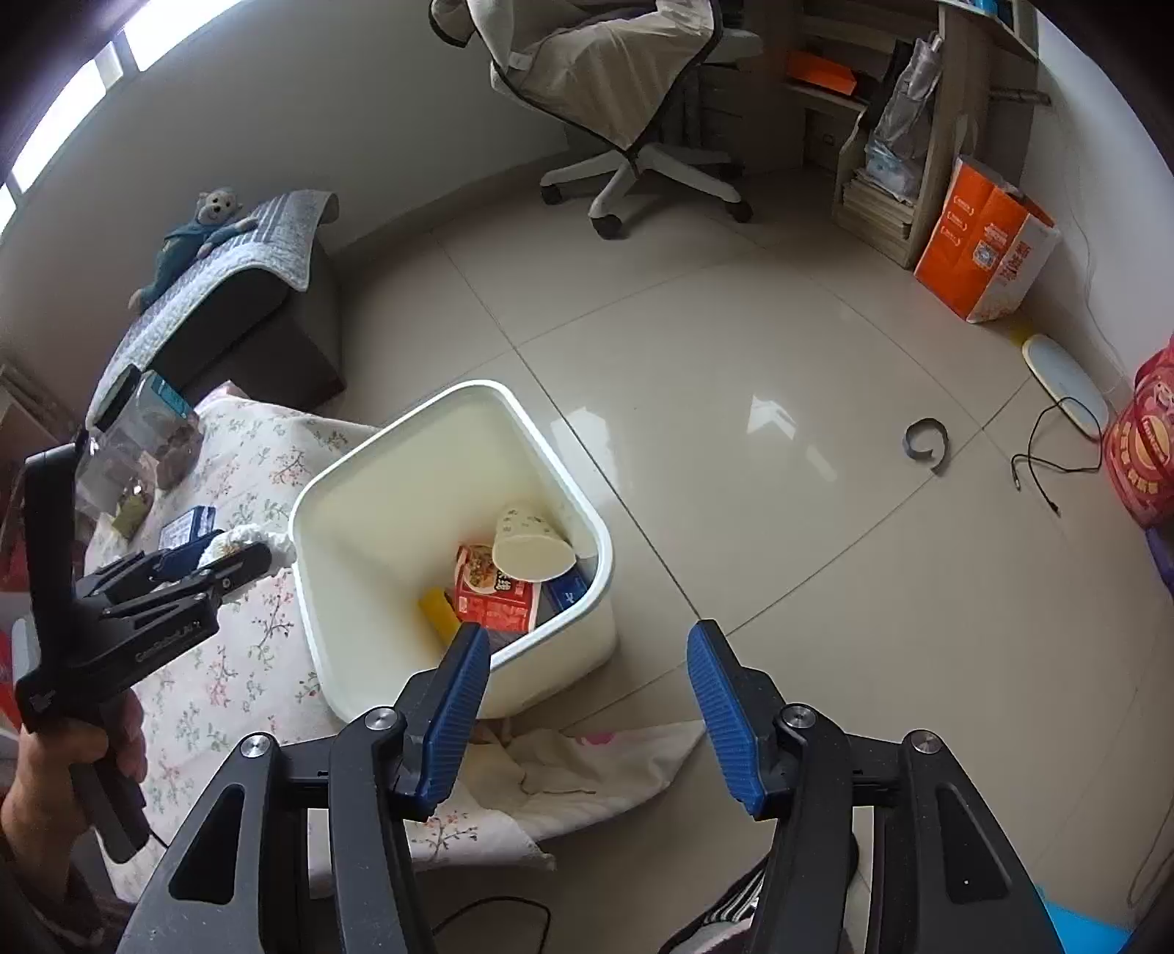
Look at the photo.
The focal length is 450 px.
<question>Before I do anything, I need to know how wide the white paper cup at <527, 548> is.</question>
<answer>approx. 8.2 cm</answer>
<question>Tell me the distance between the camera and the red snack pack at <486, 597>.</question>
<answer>approx. 44.2 cm</answer>
